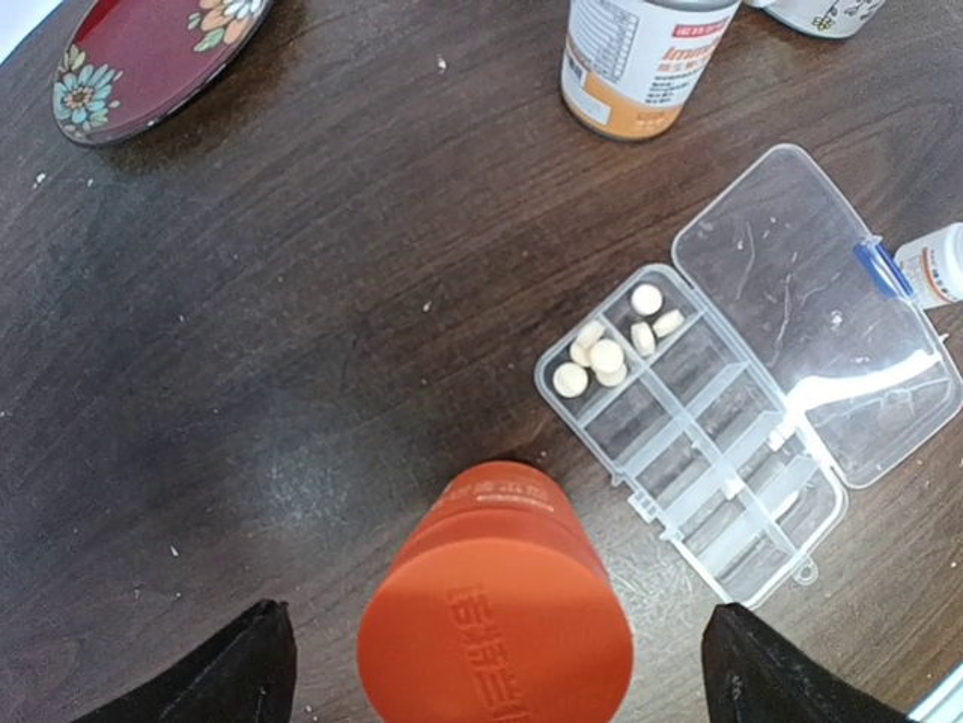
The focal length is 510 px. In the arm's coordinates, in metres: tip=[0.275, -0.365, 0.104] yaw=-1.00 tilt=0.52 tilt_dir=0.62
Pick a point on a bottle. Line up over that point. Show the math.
Bottle: pixel (492, 621)
Going straight down, the gripper lands at: (500, 640)
Gap right in the image ≈ -0.001 m
Gap up in the image ≈ 0.010 m
Image right, in the arm's axes = (cos(yaw), sin(yaw)) = (cos(-1.00), sin(-1.00)) = (0.540, -0.841)
Image up, in the arm's axes = (-sin(yaw), cos(yaw)) = (0.841, 0.540)
Move = gap right * image right + gap up * image up = -0.001 * (0.540, -0.841) + 0.010 * (0.841, 0.540) = (0.008, 0.006) m
New position = tip + move = (0.275, -0.365) + (0.008, 0.006) = (0.283, -0.359) m
Length of the move = sqrt(0.008^2 + 0.006^2) = 0.010 m
Lined up before moving (within 0.02 m)? 0.010 < 0.02, so yes
